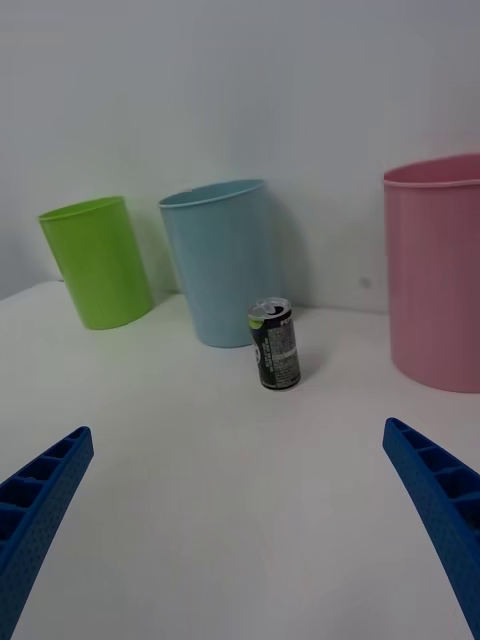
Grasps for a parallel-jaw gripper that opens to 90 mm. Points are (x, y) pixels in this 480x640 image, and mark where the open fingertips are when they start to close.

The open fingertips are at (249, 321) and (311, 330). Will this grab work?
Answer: Yes

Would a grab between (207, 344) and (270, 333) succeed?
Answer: No

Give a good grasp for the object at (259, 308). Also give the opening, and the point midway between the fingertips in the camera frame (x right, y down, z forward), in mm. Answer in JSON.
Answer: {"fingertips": [[243, 335], [302, 325]], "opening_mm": 71, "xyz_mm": [44, 9, 474]}

